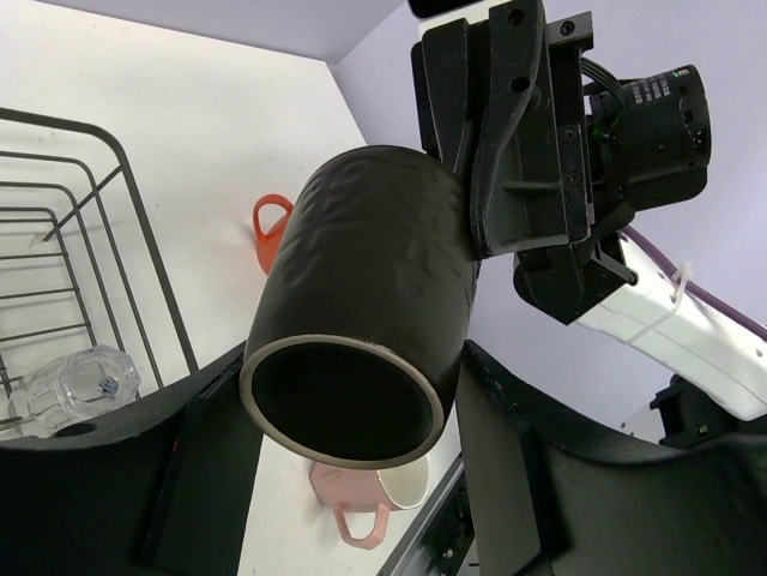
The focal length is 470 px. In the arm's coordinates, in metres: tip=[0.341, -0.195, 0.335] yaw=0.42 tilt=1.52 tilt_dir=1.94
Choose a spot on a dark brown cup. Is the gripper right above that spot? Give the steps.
Dark brown cup: at (350, 375)
Spot straight below the gripper: (363, 346)
Gap right in the picture: about -0.010 m
Gap up in the picture: about -0.015 m
Picture right, in the arm's axes = (cos(yaw), sin(yaw)) = (cos(0.42), sin(0.42)) = (0.913, 0.408)
Picture up, in the arm's axes = (-sin(yaw), cos(yaw)) = (-0.408, 0.913)
Move = gap right * picture right + gap up * picture up = -0.010 * (0.913, 0.408) + (-0.015) * (-0.408, 0.913) = (-0.003, -0.018) m
New position = tip + move = (0.341, -0.195) + (-0.003, -0.018) = (0.338, -0.213) m
Length of the move = sqrt((-0.003)^2 + (-0.018)^2) = 0.018 m
Lined up (within 0.02 m)? 0.018 < 0.02, so yes
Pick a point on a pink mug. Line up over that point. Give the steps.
Pink mug: at (379, 492)
Spot straight below the gripper: (363, 346)
Gap right in the picture: about 0.241 m
Gap up in the picture: about 0.027 m (as if seen from straight overhead; perspective puts the point's pixel below the landing spot)
Picture right, in the arm's axes = (cos(yaw), sin(yaw)) = (cos(0.42), sin(0.42)) = (0.913, 0.408)
Picture up, in the arm's axes = (-sin(yaw), cos(yaw)) = (-0.408, 0.913)
Move = gap right * picture right + gap up * picture up = 0.241 * (0.913, 0.408) + 0.027 * (-0.408, 0.913) = (0.209, 0.123) m
New position = tip + move = (0.341, -0.195) + (0.209, 0.123) = (0.550, -0.072) m
Length of the move = sqrt(0.209^2 + 0.123^2) = 0.243 m
Lined up already (within 0.02 m)? 0.243 >= 0.02, so no
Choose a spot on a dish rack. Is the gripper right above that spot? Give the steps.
Dish rack: at (84, 276)
Spot straight below the gripper: (363, 346)
Gap right in the picture: about -0.036 m
Gap up in the picture: about 0.169 m
Picture right, in the arm's axes = (cos(yaw), sin(yaw)) = (cos(0.42), sin(0.42)) = (0.913, 0.408)
Picture up, in the arm's axes = (-sin(yaw), cos(yaw)) = (-0.408, 0.913)
Move = gap right * picture right + gap up * picture up = -0.036 * (0.913, 0.408) + 0.169 * (-0.408, 0.913) = (-0.102, 0.140) m
New position = tip + move = (0.341, -0.195) + (-0.102, 0.140) = (0.239, -0.055) m
Length of the move = sqrt((-0.102)^2 + 0.140^2) = 0.173 m
Lined up (within 0.02 m)? 0.173 >= 0.02, so no
